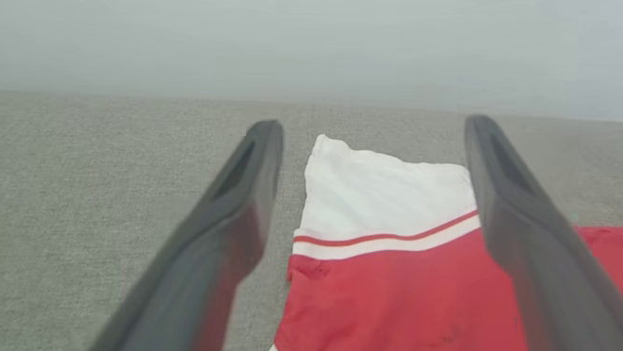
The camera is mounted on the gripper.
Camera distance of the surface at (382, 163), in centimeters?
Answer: Depth: 39.1 cm.
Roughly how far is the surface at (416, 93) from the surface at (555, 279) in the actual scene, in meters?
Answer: 0.664 m
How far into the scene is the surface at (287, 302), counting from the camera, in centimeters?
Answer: The camera is 27.2 cm from the surface at (287, 302).
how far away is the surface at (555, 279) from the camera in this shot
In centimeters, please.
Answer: 6.4 cm.
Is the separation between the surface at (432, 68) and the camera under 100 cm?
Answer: yes
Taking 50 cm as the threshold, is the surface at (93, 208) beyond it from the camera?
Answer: no
